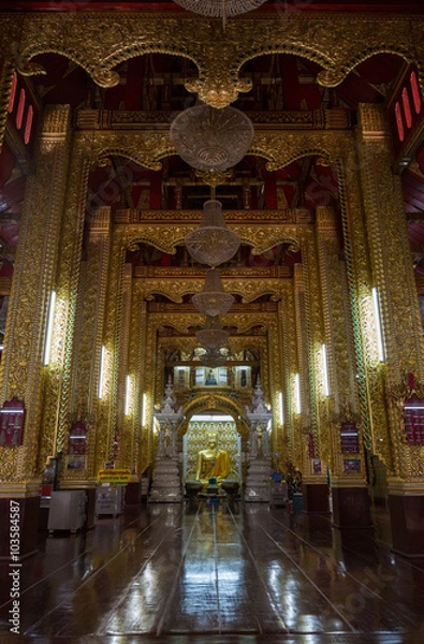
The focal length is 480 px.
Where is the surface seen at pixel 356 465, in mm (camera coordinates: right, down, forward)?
(2955, 2923, 9695)

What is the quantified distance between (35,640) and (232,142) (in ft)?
20.1

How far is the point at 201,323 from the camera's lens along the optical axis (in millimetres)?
19125

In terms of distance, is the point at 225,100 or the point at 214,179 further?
the point at 214,179

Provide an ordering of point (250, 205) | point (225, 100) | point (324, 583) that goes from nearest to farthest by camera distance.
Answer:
point (324, 583) < point (225, 100) < point (250, 205)

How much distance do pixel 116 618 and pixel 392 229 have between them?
6469mm

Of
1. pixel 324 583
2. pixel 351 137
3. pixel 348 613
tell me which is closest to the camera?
pixel 348 613

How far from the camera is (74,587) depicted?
480 centimetres

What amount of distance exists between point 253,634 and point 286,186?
38.1ft

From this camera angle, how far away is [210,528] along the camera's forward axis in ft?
31.7

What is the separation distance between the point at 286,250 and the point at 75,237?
8.54m

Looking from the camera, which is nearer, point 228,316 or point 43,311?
point 43,311

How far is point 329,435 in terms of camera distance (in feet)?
35.8

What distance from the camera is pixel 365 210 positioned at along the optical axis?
26.2 ft

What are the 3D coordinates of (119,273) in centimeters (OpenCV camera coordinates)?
(-233, -123, 1198)

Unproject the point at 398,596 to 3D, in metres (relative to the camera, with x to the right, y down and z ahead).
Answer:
(1.74, 2.56, 4.44)

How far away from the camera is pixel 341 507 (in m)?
9.31

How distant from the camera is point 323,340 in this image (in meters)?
11.4

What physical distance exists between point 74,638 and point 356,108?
29.5ft

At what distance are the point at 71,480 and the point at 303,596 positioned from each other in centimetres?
615

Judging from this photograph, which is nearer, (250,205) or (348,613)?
(348,613)

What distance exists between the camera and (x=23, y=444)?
6.48m

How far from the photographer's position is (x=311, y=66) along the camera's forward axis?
389 inches
